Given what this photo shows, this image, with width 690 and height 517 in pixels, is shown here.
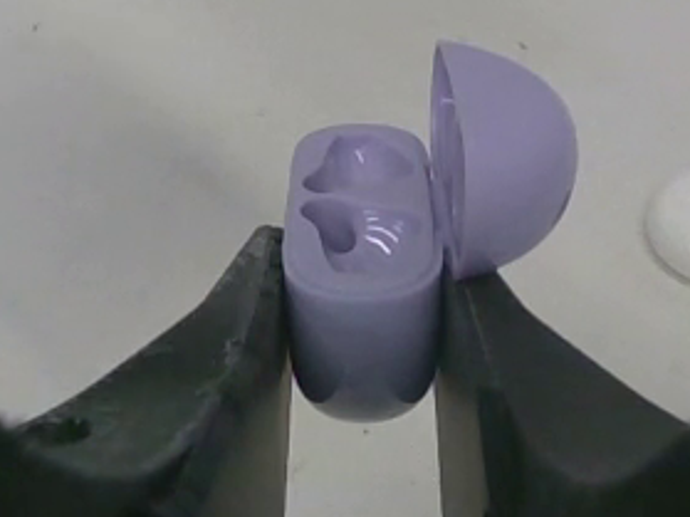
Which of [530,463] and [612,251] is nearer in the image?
[530,463]

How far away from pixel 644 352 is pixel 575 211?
0.064 metres

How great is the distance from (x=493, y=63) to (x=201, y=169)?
0.289 m

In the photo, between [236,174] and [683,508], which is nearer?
[683,508]

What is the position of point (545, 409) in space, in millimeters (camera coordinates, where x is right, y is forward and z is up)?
(17, 83, -13)

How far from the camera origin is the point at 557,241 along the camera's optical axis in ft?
1.192

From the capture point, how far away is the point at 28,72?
446 mm

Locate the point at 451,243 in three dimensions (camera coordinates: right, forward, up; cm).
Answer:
(1.3, 11.9, 0.2)

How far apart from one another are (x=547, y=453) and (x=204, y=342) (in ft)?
0.141

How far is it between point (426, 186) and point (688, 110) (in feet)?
0.986

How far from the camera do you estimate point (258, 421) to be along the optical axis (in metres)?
0.096

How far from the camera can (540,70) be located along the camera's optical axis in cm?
41.7

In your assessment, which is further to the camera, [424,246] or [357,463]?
[357,463]

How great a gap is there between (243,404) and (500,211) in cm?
4.2

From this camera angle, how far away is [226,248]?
0.376 metres

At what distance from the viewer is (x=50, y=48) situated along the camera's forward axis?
1.495ft

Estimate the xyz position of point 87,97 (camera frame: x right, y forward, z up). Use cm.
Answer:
(-11.6, 43.2, 7.3)

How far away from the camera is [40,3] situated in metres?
0.475

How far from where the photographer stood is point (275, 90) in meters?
0.425

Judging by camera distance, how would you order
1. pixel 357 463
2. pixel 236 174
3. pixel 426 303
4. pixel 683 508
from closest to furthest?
pixel 683 508
pixel 426 303
pixel 357 463
pixel 236 174

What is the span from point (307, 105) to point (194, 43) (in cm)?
7.1

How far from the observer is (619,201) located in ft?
1.218

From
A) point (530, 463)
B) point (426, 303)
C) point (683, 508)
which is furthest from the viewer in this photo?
point (426, 303)
